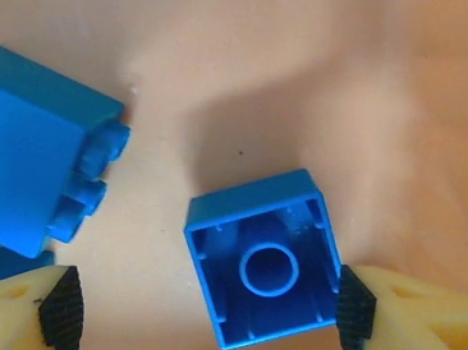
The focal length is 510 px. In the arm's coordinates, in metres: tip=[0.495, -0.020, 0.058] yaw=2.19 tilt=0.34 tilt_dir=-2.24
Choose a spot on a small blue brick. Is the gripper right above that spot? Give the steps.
Small blue brick: at (265, 275)
Spot straight below the gripper: (219, 239)
Error right in the picture: about 0.011 m
Error up in the picture: about -0.009 m
Picture right, in the arm's axes = (cos(yaw), sin(yaw)) = (cos(2.19), sin(2.19)) = (-0.580, 0.814)
Picture up, in the arm's axes = (-sin(yaw), cos(yaw)) = (-0.814, -0.580)
Move = error right * picture right + error up * picture up = 0.011 * (-0.580, 0.814) + (-0.009) * (-0.814, -0.580) = (0.001, 0.014) m
New position = tip + move = (0.495, -0.020) + (0.001, 0.014) = (0.496, -0.006) m
Distance to move = sqrt(0.001^2 + 0.014^2) = 0.014 m
Lined up (within 0.02 m)? 0.014 < 0.02, so yes
